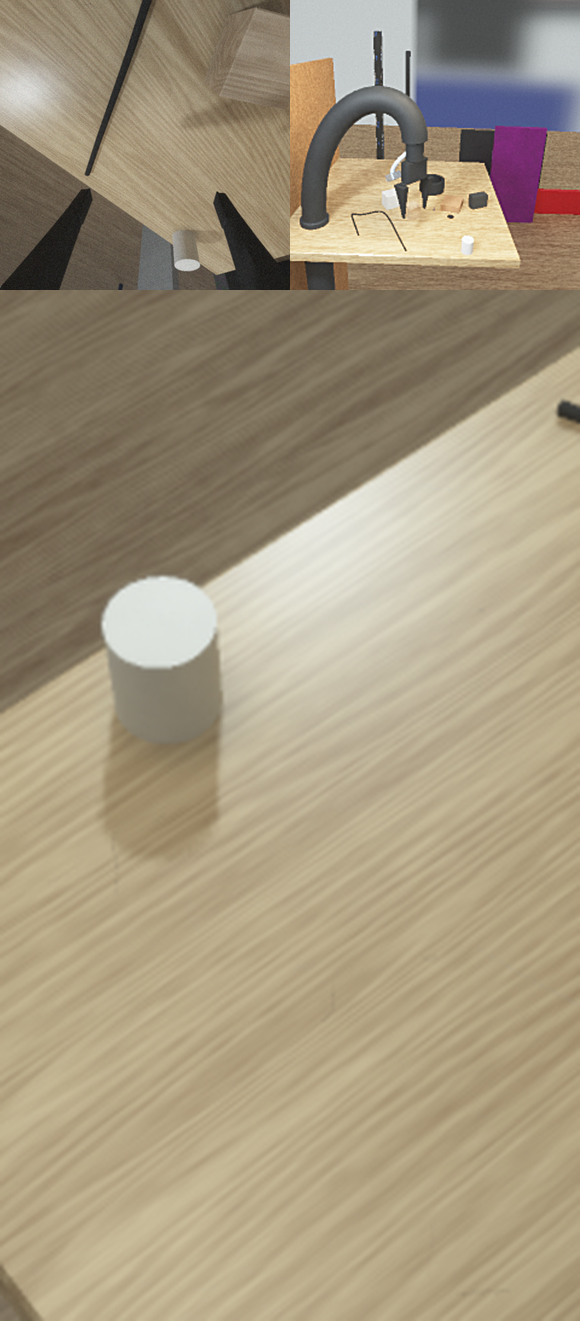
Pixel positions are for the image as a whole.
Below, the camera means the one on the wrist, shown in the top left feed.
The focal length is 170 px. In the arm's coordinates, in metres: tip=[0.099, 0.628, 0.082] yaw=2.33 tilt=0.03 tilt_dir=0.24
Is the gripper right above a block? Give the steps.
Block: at (265, 57)
Going straight down, the gripper lands at: (154, 139)
Offset right in the picture ≈ 0.059 m
Offset up in the picture ≈ 0.079 m
Picture right, in the arm's axes = (cos(yaw), sin(yaw)) = (cos(2.33), sin(2.33)) = (-0.688, 0.725)
Picture up, in the arm's axes = (-sin(yaw), cos(yaw)) = (-0.725, -0.688)
Move = offset right * picture right + offset up * picture up = 0.059 * (-0.688, 0.725) + 0.079 * (-0.725, -0.688) = (-0.098, -0.012) m
Target = tip + move = (0.099, 0.628) + (-0.098, -0.012) = (0.001, 0.616) m
Distance to move = sqrt((-0.098)^2 + (-0.012)^2) = 0.099 m
Lined up (within 0.02 m)? 0.099 >= 0.02, so no
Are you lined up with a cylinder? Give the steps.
Cylinder: at (185, 251)
Going straight down, the gripper lands at: (154, 139)
Offset right in the picture ≈ 0.045 m
Offset up in the picture ≈ -0.154 m
Picture right, in the arm's axes = (cos(yaw), sin(yaw)) = (cos(2.33), sin(2.33)) = (-0.688, 0.725)
Picture up, in the arm's axes = (-sin(yaw), cos(yaw)) = (-0.725, -0.688)
Move = offset right * picture right + offset up * picture up = 0.045 * (-0.688, 0.725) + (-0.154) * (-0.725, -0.688) = (0.081, 0.139) m
Target = tip + move = (0.099, 0.628) + (0.081, 0.139) = (0.180, 0.767) m
Distance to move = sqrt(0.081^2 + 0.139^2) = 0.161 m
Lined up (within 0.02 m)? 0.161 >= 0.02, so no
